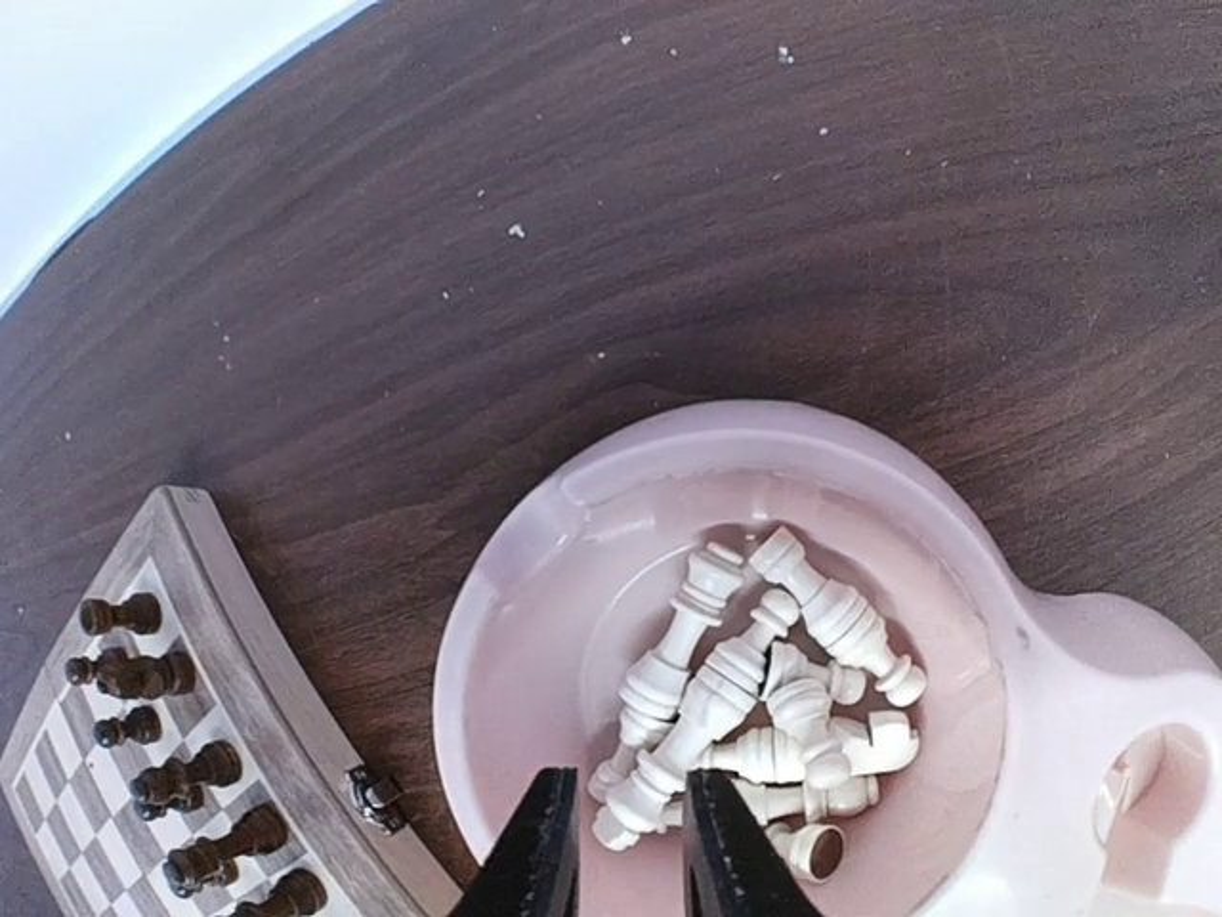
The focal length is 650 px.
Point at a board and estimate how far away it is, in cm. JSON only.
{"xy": [252, 698], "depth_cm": 18.5}
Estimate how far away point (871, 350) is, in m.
0.175
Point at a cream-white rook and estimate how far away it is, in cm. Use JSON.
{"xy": [846, 625], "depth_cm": 15.3}
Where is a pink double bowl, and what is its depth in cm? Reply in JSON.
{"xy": [1058, 793], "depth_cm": 10.4}
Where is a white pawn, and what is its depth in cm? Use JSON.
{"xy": [652, 692], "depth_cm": 16.2}
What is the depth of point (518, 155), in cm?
21.1
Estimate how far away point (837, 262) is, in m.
0.180
